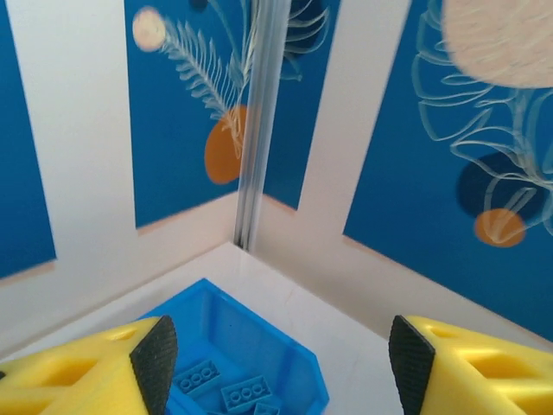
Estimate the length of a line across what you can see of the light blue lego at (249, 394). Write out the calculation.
Actual size ~ 6.3 cm
Opposite edges: (224, 403), (267, 388)
Size in the image = sqrt((267 - 224)**2 + (403 - 388)**2) = 46 px
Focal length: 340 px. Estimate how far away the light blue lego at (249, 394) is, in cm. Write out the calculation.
Distance from the camera = focal length * actual size / size in the image = 340 * 6.3 / 46 = 46.6 cm
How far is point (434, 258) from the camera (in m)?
0.569
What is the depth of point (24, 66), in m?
0.369
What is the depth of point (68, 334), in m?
0.526
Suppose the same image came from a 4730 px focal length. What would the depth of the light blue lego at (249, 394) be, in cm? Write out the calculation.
Distance from the camera = focal length * actual size / size in the image = 4730 * 6.3 / 46 = 647.8 cm
